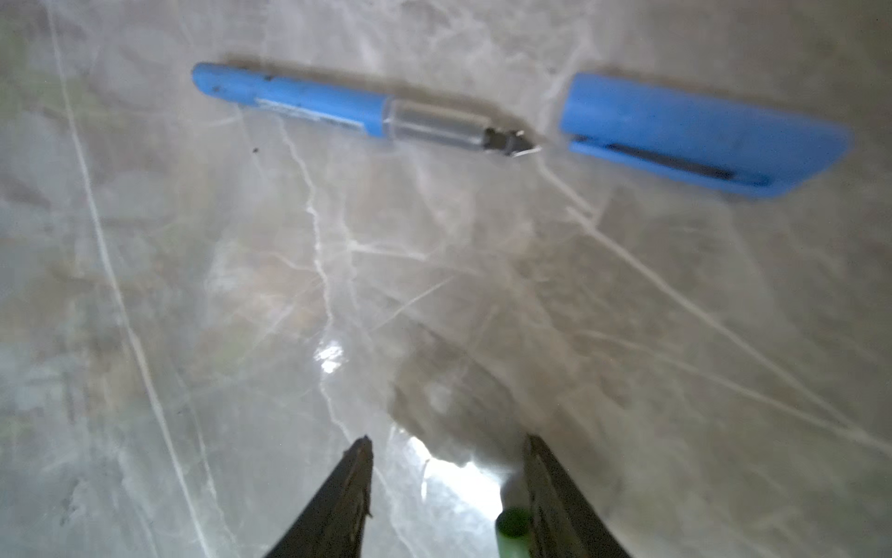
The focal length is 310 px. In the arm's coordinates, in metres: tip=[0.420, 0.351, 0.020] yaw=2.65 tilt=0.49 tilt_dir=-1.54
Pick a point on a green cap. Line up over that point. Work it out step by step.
Green cap: pixel (513, 529)
Spot straight below the gripper: (453, 440)
Error right in the picture ~ 0.020 m
Error up in the picture ~ -0.022 m
Picture right, in the arm's axes = (cos(yaw), sin(yaw)) = (cos(2.65), sin(2.65)) = (-0.882, 0.472)
Picture up, in the arm's axes = (-sin(yaw), cos(yaw)) = (-0.472, -0.882)
Move = error right * picture right + error up * picture up = 0.020 * (-0.882, 0.472) + (-0.022) * (-0.472, -0.882) = (-0.007, 0.029) m
Target = tip + move = (0.420, 0.351) + (-0.007, 0.029) = (0.413, 0.380) m
Distance to move = sqrt((-0.007)**2 + 0.029**2) = 0.030 m
Lined up before the move (within 0.02 m)? 0.030 >= 0.02, so no
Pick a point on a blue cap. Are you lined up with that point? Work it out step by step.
Blue cap: pixel (694, 130)
Spot straight below the gripper: (453, 440)
Error right in the picture ~ 0.060 m
Error up in the picture ~ 0.084 m
Picture right, in the arm's axes = (cos(yaw), sin(yaw)) = (cos(2.65), sin(2.65)) = (-0.882, 0.472)
Picture up, in the arm's axes = (-sin(yaw), cos(yaw)) = (-0.472, -0.882)
Move = error right * picture right + error up * picture up = 0.060 * (-0.882, 0.472) + 0.084 * (-0.472, -0.882) = (-0.093, -0.046) m
Target = tip + move = (0.420, 0.351) + (-0.093, -0.046) = (0.327, 0.305) m
Distance to move = sqrt((-0.093)**2 + (-0.046)**2) = 0.104 m
Lined up (within 0.02 m)? 0.104 >= 0.02, so no
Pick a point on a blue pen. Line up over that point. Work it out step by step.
Blue pen: pixel (298, 99)
Spot straight below the gripper: (453, 440)
Error right in the picture ~ -0.048 m
Error up in the picture ~ 0.105 m
Picture right, in the arm's axes = (cos(yaw), sin(yaw)) = (cos(2.65), sin(2.65)) = (-0.882, 0.472)
Picture up, in the arm's axes = (-sin(yaw), cos(yaw)) = (-0.472, -0.882)
Move = error right * picture right + error up * picture up = -0.048 * (-0.882, 0.472) + 0.105 * (-0.472, -0.882) = (-0.007, -0.115) m
Target = tip + move = (0.420, 0.351) + (-0.007, -0.115) = (0.413, 0.236) m
Distance to move = sqrt((-0.007)**2 + (-0.115)**2) = 0.115 m
Lined up before the move (within 0.02 m)? 0.115 >= 0.02, so no
